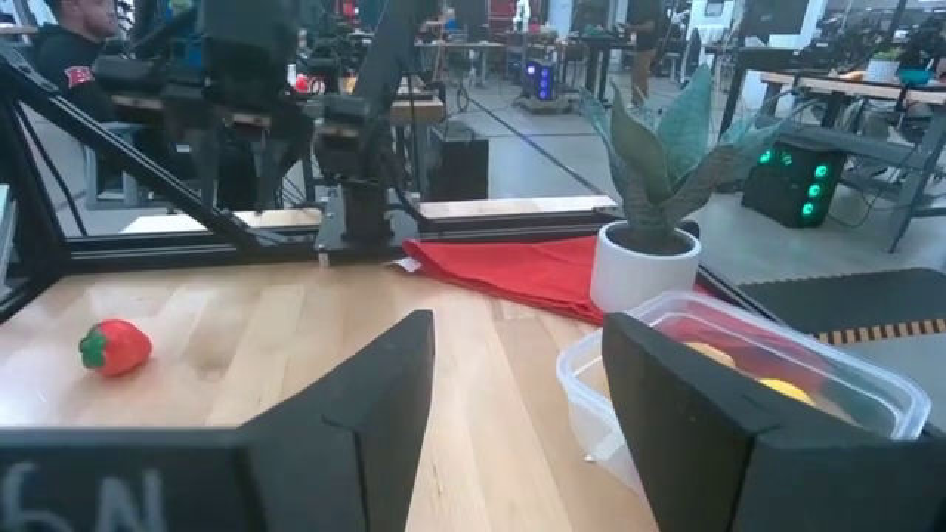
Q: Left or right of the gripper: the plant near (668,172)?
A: right
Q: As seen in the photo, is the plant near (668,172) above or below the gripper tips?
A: above
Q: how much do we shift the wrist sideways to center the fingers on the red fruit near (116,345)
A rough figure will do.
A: 12 inches to the left
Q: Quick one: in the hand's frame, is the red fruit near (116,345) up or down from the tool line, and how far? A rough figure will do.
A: 6 inches down
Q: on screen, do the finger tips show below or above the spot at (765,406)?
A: above
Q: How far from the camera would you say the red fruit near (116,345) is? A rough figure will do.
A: approx. 15 inches
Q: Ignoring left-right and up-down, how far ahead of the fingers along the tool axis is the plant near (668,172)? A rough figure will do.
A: approx. 13 inches
